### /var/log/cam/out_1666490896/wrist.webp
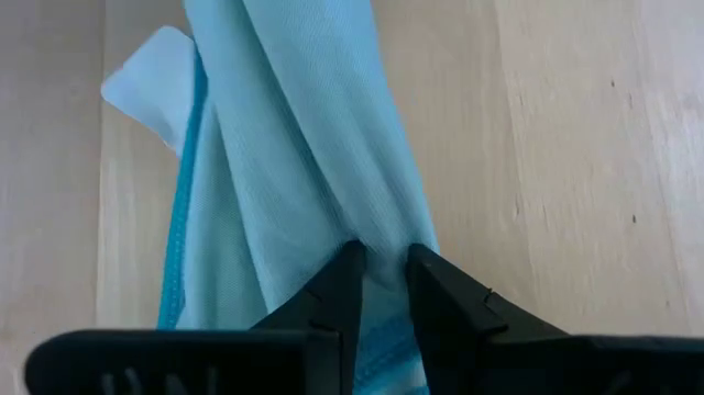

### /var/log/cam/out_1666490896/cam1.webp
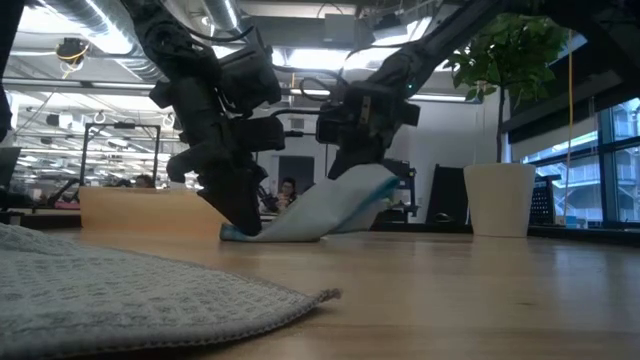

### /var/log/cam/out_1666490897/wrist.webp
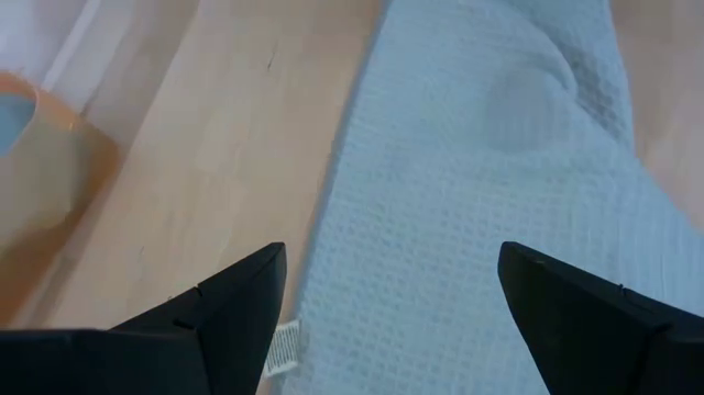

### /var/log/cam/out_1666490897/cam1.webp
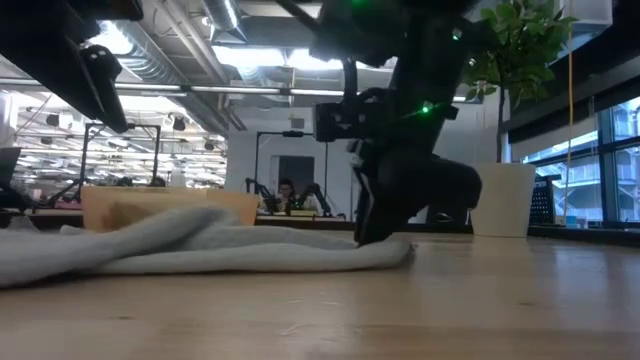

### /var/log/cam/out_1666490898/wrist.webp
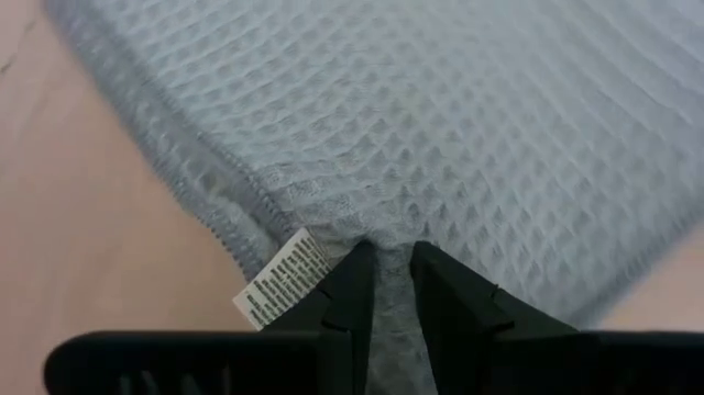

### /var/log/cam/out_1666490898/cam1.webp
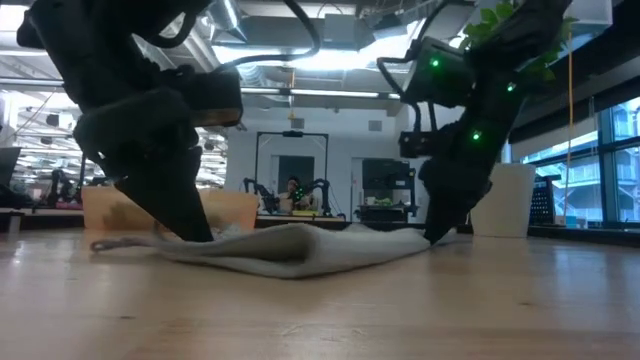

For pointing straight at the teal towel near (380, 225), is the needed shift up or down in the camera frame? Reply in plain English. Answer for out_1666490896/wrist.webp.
Direction: up.
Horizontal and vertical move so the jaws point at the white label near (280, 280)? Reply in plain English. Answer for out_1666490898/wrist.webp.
You'd go 3.4 cm to the left and 0.9 cm down.
